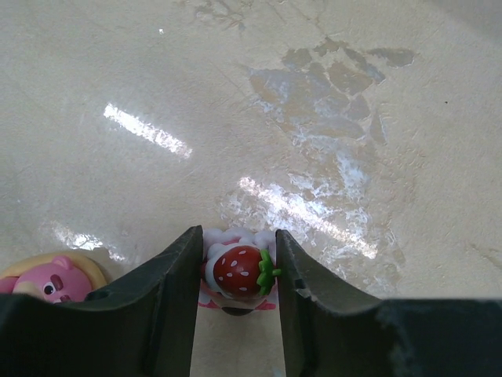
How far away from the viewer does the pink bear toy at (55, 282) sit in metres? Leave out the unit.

0.14

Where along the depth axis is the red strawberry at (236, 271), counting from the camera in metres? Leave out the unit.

0.12

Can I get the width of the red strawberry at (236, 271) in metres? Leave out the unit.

0.02

